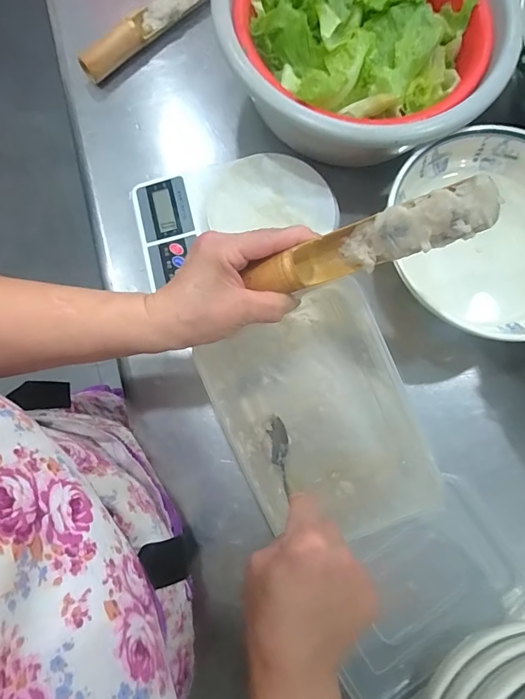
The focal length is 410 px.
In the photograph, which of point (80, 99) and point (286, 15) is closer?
point (286, 15)

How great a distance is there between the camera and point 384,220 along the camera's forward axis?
0.851 feet

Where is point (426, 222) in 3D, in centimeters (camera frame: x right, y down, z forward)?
(10.1, -7.9, 25.0)

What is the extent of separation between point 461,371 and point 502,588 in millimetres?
217

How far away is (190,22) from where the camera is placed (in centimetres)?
51.9

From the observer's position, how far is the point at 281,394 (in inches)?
15.64

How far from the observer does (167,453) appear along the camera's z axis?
1.395 feet

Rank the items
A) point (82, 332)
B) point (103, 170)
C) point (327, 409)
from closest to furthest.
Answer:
point (82, 332) < point (327, 409) < point (103, 170)

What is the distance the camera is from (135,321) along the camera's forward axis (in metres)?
0.285

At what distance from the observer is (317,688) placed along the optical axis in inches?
8.88

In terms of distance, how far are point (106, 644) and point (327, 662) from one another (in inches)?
5.29

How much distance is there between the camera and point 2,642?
13.4cm

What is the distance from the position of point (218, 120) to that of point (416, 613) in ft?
1.900

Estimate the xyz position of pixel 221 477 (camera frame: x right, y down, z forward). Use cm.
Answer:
(-4.2, 13.2, 41.7)

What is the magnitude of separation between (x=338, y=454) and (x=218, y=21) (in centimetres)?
43.6

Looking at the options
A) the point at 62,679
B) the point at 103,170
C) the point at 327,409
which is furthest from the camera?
the point at 103,170

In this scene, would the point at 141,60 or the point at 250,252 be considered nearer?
the point at 250,252

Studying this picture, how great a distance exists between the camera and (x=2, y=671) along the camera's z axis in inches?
5.20

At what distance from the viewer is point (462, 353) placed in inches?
17.76

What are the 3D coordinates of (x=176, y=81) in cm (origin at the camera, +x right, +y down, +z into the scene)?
(-10.7, -33.4, 50.1)

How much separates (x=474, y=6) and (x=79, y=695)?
0.633 metres

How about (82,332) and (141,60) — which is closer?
(82,332)

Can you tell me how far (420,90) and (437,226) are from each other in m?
0.275
